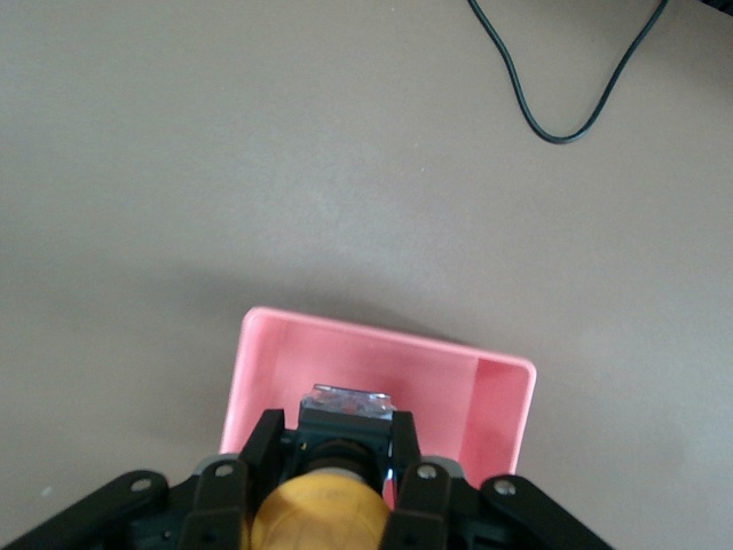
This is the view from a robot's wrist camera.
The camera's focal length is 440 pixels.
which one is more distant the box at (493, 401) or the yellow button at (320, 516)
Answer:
box
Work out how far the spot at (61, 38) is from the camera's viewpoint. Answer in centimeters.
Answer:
27.4
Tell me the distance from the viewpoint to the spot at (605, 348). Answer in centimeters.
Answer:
28.6
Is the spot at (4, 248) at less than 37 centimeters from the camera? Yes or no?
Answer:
yes
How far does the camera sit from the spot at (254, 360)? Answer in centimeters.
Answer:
22.8
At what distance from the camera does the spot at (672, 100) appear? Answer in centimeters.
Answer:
28.0
